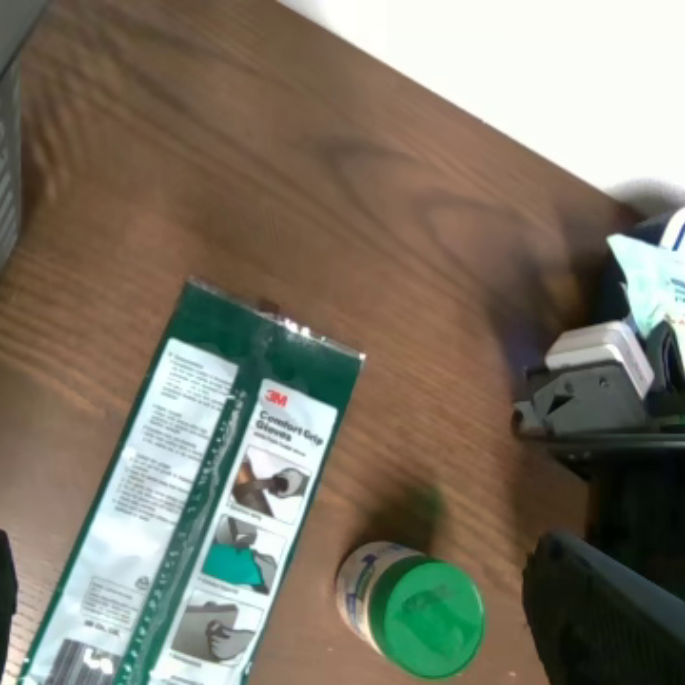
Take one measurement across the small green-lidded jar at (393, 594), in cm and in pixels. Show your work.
Physical size ~ 9.7 cm
Endpoints: (344, 561), (477, 650)
Apparent size = sqrt((477 - 344)**2 + (650 - 561)**2) = 160 px
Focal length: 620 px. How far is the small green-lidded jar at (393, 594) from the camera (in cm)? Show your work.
Depth = focal length * physical size / apparent size = 620 * 9.7 / 160 = 37.6 cm
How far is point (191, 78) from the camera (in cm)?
46.5
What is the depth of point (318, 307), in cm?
46.1
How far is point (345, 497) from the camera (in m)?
0.443
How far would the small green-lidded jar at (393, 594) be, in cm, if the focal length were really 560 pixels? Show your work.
Depth = focal length * physical size / apparent size = 560 * 9.7 / 160 = 34.0 cm
